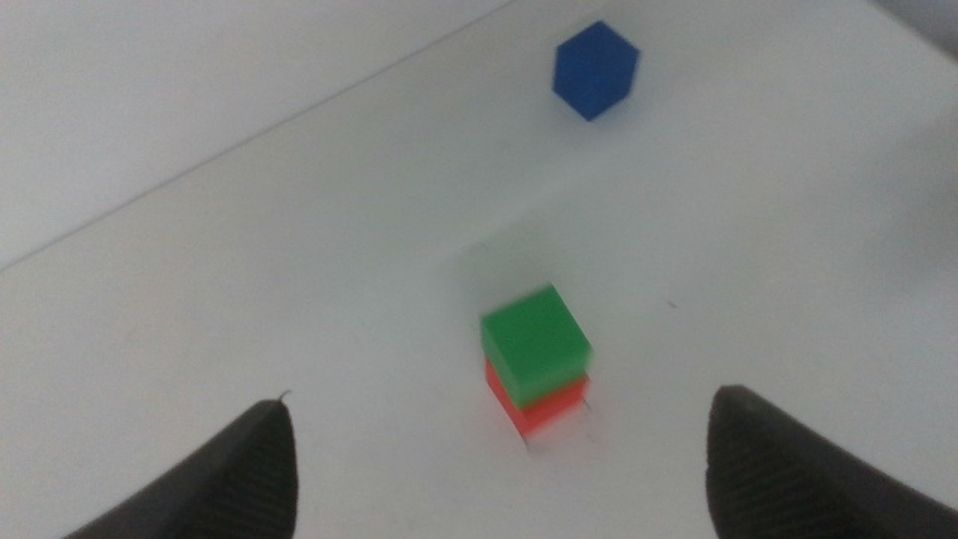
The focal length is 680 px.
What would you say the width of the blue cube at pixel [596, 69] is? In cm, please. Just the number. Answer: 7.1
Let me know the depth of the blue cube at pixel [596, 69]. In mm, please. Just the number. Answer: 574
